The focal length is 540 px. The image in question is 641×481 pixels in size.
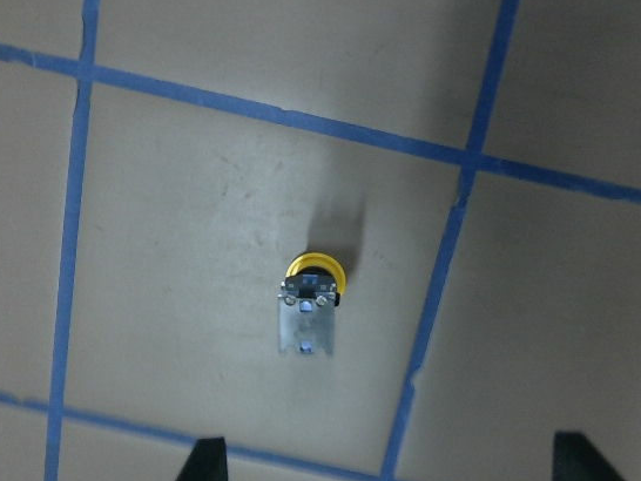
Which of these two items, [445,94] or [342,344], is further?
[342,344]

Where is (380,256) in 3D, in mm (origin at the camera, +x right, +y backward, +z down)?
(40, -355, 10)

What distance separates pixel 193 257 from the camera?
1.196ft

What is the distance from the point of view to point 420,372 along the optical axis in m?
0.374

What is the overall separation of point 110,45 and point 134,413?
251 mm

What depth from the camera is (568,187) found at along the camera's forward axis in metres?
0.336

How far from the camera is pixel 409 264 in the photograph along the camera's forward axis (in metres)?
0.356

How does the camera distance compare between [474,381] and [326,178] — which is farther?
[474,381]

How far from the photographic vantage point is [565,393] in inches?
14.60

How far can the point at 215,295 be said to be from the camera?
0.370 meters

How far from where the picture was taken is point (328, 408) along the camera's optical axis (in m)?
0.386

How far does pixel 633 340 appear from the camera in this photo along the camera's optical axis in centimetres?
35.8

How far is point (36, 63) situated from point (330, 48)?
179mm

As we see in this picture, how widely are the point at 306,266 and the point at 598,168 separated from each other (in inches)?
7.54

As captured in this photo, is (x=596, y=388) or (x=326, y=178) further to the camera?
(x=596, y=388)

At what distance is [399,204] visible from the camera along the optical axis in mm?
346

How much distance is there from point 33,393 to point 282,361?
0.183m

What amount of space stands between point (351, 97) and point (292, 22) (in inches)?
2.17

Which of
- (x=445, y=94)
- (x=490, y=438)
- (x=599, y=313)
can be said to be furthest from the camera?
(x=490, y=438)

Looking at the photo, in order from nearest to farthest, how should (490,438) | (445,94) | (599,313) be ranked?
(445,94) < (599,313) < (490,438)

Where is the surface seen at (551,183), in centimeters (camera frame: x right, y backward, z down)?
(14.5, -33.6, -3.6)

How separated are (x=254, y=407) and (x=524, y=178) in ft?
0.792

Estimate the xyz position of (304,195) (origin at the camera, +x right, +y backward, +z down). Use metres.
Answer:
(-0.010, -0.349, -0.029)
